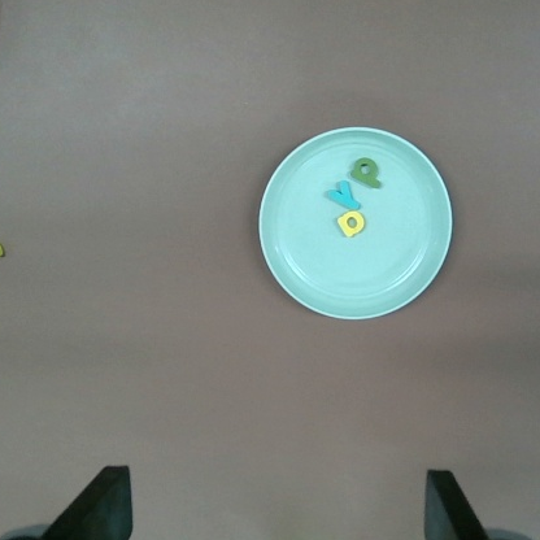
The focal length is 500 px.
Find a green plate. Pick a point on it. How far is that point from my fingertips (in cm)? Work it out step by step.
Where the fingertips would meet: at (283, 480), depth ≈ 16.4 cm
Green plate: at (404, 262), depth ≈ 54.9 cm
Forward = object depth − fingertip depth = 54.9 − 16.4 = 38.5 cm
Right of the fingertips ≈ 10.7 cm
Down from the fingertips ≈ -9.8 cm
Distance = √(forward² + right² + down²) = √(38.5² + 10.7² + (-9.8)²) = 41.1 cm
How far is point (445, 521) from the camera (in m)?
0.123
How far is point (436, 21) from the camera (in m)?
0.486
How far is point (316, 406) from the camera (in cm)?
60.5
